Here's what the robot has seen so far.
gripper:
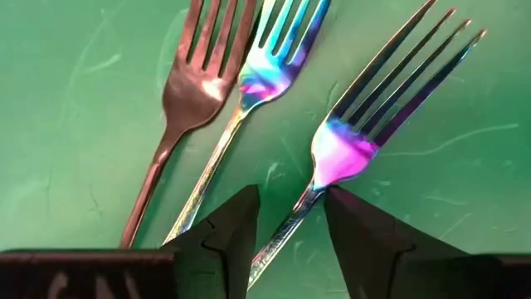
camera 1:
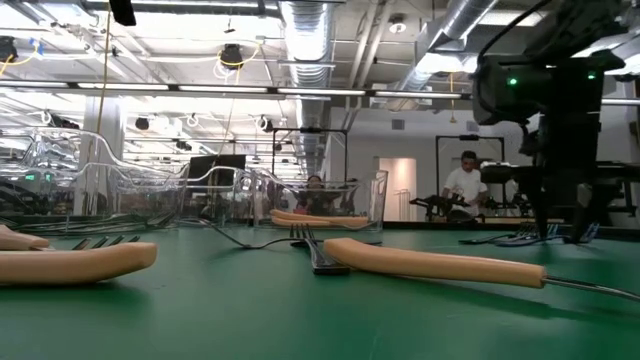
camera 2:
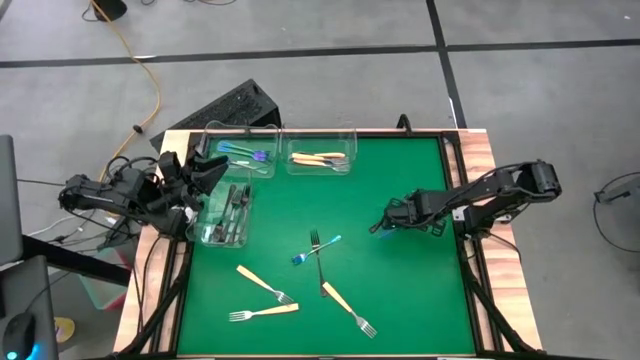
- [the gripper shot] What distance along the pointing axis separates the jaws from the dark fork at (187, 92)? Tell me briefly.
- 1.3 centimetres along the approach axis.
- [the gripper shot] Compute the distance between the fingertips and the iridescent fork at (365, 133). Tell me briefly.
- The iridescent fork at (365, 133) is 3.7 centimetres away.
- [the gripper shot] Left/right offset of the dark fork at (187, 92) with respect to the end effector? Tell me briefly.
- It comes to 4.3 centimetres left.
